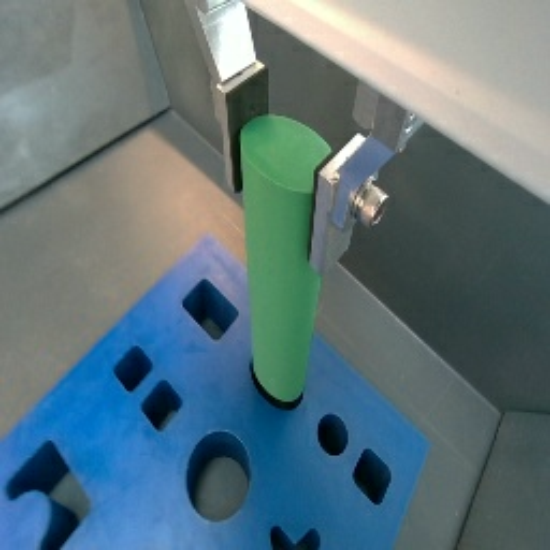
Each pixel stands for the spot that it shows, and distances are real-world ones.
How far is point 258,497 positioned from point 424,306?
0.696 ft

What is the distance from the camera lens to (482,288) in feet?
0.945

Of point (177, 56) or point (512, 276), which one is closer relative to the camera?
point (512, 276)

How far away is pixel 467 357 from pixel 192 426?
256 millimetres

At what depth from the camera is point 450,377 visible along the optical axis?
324mm

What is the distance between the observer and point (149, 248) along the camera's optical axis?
14.49 inches

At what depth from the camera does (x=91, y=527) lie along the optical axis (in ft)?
0.670

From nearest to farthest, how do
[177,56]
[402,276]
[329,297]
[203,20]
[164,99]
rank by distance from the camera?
[203,20] → [402,276] → [329,297] → [177,56] → [164,99]

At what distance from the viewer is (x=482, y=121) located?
6.3 cm

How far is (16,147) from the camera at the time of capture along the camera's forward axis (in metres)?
0.380

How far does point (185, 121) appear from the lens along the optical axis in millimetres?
473

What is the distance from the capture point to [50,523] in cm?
20.6

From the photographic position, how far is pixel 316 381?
25.9cm

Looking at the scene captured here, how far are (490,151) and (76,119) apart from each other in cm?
46.8

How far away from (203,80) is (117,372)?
0.956 ft

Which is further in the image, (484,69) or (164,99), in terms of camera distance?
(164,99)

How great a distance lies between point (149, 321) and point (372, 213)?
0.213 m

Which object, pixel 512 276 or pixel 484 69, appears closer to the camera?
pixel 484 69

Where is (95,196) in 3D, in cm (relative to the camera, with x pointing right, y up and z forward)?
(-20.7, 7.0, 39.7)

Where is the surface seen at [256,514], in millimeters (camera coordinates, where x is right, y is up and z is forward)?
(-8, -116, 214)

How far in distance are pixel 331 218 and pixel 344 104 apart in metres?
0.234

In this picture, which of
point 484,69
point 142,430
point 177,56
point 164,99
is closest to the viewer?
point 484,69

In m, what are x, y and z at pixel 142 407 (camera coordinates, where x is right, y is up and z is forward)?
(-0.092, -0.072, 0.243)
